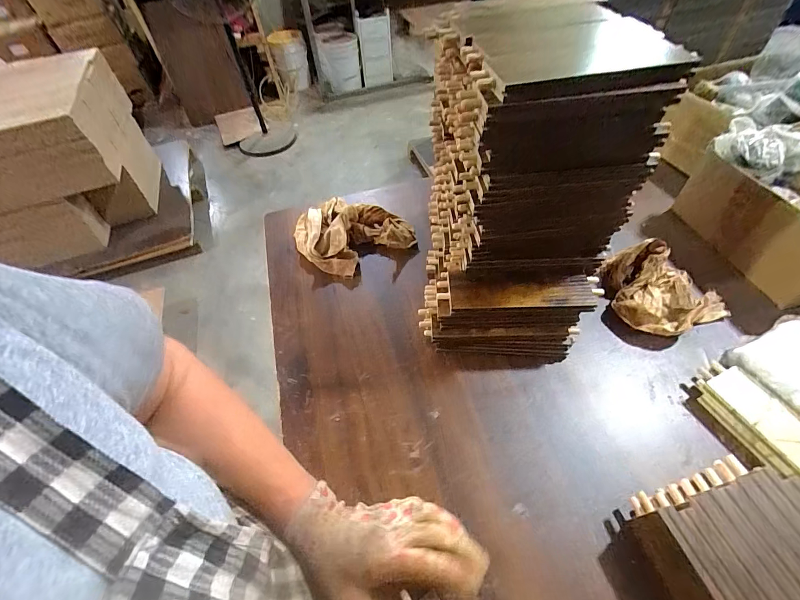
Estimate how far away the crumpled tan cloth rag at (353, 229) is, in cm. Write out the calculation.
Opposite edges: (294, 237), (416, 237)
Real span ~ 22.0 cm
Apparent span = 416 - 294 = 122 px
Focal length ~ 360 px
Distance from the camera = focal length * real span / apparent span = 360 * 22.0 / 122 = 64.9 cm
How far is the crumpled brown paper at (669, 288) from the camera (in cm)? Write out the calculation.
Opposite edges: (600, 267), (729, 315)
Real span ~ 19.6 cm
Apparent span = sqrt((729 - 600)**2 + (315 - 267)**2) = 138 px
Distance from the camera = focal length * real span / apparent span = 360 * 19.6 / 138 = 51.1 cm
